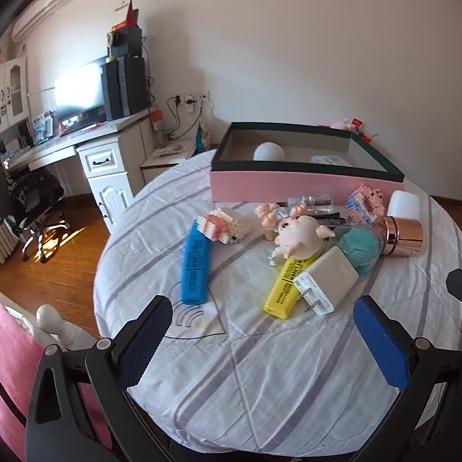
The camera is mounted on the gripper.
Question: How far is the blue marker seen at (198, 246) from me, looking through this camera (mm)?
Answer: 209 mm

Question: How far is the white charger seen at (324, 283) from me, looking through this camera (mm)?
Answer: 163 mm

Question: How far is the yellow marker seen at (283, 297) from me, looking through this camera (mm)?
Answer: 171 mm

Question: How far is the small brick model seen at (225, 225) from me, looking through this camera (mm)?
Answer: 216 mm

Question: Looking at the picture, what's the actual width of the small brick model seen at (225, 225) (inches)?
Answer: 1.7 in

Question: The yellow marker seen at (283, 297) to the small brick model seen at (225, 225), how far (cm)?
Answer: 9.1 cm

